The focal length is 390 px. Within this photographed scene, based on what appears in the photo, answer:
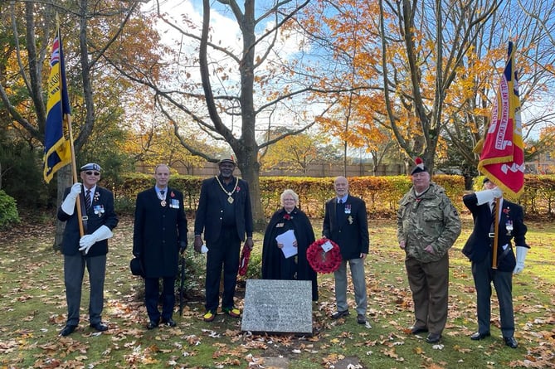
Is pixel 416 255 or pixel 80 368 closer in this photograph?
pixel 80 368

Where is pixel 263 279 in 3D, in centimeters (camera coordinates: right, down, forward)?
(-19, 125, 512)

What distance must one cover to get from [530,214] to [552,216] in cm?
75

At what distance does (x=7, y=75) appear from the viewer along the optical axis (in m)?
14.4

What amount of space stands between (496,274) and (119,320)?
15.4 feet

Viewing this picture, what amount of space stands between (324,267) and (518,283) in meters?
4.28

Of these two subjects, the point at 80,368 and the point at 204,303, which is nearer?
the point at 80,368

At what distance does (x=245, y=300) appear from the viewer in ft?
16.0

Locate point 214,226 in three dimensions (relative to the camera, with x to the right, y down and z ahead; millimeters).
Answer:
(-830, 557, 5129)

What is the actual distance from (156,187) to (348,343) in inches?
118

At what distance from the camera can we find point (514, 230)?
4.48 meters

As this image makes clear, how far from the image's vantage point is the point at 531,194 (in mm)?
15898

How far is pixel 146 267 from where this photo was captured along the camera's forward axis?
4793 millimetres

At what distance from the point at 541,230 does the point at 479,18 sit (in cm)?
929

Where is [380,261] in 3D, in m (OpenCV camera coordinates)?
(2.33, 1.75, 8.84)

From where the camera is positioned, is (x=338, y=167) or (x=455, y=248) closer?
(x=455, y=248)

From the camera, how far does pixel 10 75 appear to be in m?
14.3

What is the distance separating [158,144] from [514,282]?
71.3ft

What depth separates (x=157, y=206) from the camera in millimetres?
4871

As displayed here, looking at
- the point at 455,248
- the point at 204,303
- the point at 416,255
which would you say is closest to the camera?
the point at 416,255

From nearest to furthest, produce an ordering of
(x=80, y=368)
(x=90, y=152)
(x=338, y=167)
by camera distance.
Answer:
1. (x=80, y=368)
2. (x=90, y=152)
3. (x=338, y=167)

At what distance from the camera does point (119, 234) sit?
1223 centimetres

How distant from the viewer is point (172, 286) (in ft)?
16.2
